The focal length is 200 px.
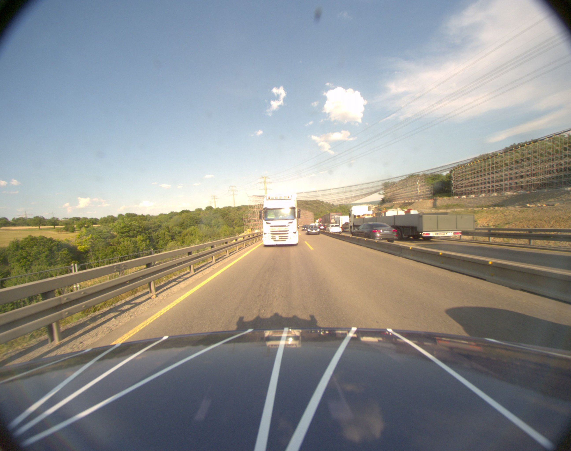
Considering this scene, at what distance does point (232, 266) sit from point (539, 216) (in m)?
84.3

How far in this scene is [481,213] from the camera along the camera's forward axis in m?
73.8

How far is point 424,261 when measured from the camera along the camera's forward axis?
702 cm

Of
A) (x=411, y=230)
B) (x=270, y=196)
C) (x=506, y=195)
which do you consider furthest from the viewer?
(x=506, y=195)

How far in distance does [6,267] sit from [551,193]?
171188mm

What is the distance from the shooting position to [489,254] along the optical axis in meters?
8.82

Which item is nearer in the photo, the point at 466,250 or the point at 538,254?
the point at 538,254

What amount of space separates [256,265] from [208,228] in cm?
7481

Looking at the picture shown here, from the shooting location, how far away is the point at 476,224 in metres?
70.3

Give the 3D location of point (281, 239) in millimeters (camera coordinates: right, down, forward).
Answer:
(-327, 755, 13501)

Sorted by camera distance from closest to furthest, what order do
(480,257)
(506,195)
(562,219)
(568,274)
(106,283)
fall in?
(106,283)
(568,274)
(480,257)
(562,219)
(506,195)

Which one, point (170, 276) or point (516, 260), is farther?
point (516, 260)

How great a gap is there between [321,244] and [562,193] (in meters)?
91.6

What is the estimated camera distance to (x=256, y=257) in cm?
1055

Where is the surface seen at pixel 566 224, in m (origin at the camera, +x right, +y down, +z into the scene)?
(65.80, -0.76, 47.21)

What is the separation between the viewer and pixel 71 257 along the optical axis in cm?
7525

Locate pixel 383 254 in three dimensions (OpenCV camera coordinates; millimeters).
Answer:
(4790, 1323, 9870)

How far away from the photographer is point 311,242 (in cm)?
1729

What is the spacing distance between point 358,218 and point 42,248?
341 feet

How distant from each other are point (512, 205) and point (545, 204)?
655 inches

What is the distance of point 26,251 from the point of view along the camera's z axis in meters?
66.7

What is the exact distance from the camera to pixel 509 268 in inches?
251

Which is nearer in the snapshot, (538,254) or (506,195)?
(538,254)
